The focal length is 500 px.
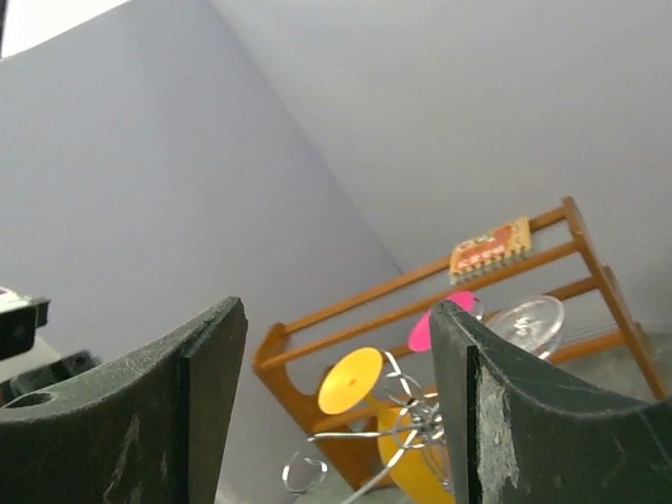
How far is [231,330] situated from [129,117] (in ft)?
2.728

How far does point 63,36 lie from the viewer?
2.679 feet

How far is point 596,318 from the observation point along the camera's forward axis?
630mm

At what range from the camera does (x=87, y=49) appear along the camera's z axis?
833 millimetres

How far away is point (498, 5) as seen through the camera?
62.4 centimetres

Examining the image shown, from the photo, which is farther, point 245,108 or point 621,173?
point 245,108

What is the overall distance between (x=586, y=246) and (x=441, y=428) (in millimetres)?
262

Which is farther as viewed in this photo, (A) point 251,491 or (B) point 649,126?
(A) point 251,491

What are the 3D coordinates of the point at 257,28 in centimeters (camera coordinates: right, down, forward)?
(-14.6, -41.6, 93.1)

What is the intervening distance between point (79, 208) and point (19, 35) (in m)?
0.907

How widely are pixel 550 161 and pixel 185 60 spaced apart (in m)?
0.660

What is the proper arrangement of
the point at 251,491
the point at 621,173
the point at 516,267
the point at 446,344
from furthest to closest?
the point at 251,491 > the point at 621,173 > the point at 516,267 > the point at 446,344

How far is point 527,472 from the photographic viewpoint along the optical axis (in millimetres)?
64

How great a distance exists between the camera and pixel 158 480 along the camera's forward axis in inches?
3.32

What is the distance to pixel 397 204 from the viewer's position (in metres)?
0.994

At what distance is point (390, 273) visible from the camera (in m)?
1.123

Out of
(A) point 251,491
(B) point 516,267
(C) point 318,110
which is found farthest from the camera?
(C) point 318,110

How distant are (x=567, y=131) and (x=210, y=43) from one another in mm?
661

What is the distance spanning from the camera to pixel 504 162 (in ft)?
2.517

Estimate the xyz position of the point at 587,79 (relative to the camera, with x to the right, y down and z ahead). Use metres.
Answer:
(0.315, -0.216, 0.608)

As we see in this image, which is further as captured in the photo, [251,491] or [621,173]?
[251,491]

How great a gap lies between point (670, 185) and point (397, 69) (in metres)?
0.424

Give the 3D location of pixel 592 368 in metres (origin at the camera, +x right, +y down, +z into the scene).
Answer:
(0.396, 0.180, 0.754)
